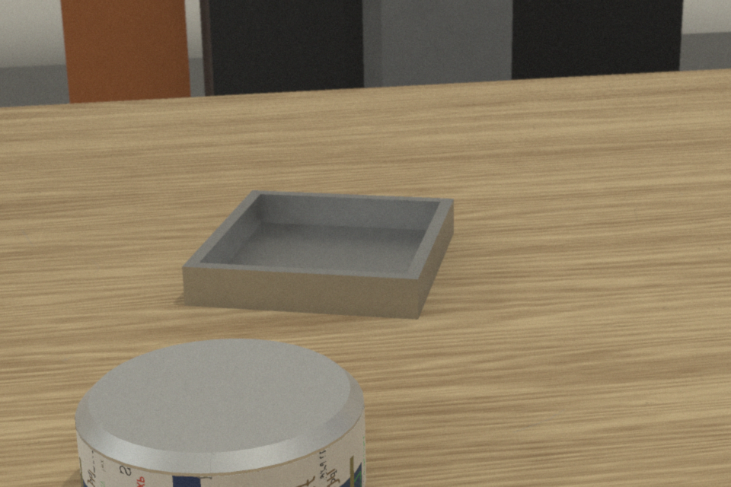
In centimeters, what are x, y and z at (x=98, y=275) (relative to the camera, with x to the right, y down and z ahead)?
(-11.7, 1.4, 59.5)

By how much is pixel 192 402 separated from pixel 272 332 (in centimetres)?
13.8

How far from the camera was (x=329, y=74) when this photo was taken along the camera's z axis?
244.6 centimetres

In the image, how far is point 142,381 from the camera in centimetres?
40.9

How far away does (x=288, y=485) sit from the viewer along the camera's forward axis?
0.372 meters

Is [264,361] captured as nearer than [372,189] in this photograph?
Yes

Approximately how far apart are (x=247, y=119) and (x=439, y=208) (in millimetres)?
261

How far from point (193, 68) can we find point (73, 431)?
14.854 ft

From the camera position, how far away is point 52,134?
0.825 metres

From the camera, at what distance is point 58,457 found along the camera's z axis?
43.8 cm

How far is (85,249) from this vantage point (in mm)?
627

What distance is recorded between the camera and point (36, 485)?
42.2cm

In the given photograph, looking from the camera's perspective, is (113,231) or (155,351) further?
(113,231)

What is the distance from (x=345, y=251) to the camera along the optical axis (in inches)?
23.98

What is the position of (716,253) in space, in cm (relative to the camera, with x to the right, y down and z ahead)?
(15.6, 0.5, 60.6)

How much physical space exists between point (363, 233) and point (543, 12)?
10.085 ft

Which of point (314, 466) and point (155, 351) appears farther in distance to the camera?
point (155, 351)

